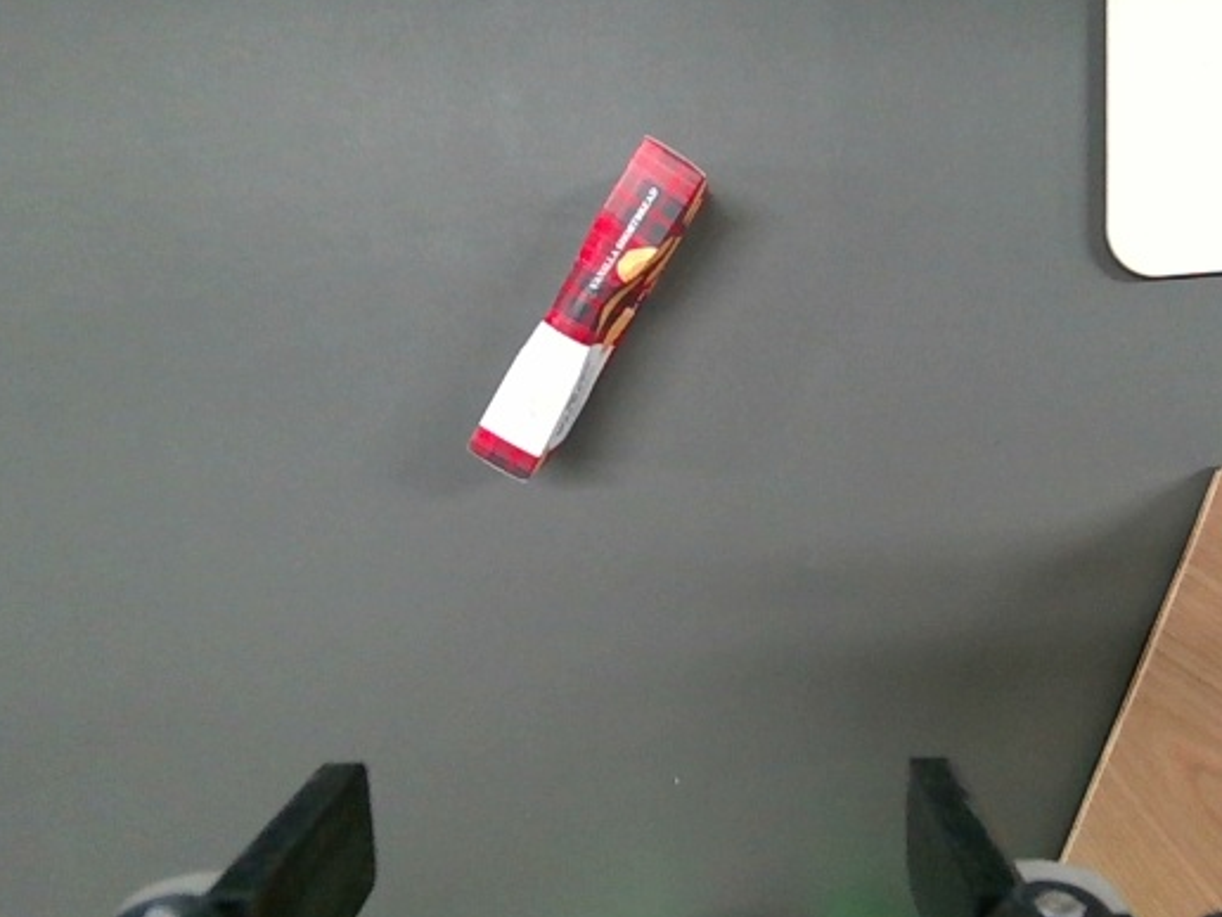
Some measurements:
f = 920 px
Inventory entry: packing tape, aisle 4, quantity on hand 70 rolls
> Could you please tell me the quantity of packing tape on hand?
70 rolls
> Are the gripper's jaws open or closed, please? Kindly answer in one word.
Open
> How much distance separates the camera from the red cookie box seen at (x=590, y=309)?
52.5 cm
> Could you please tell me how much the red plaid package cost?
The photo can't show its price.
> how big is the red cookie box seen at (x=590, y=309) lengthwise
21.0 cm
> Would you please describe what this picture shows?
A red plaid box labelled vanilla shortbread lies on a plain grey surface, with two dark gripper fingers at the bottom edge, a white object at the upper right and a wood-grained object at the lower right.
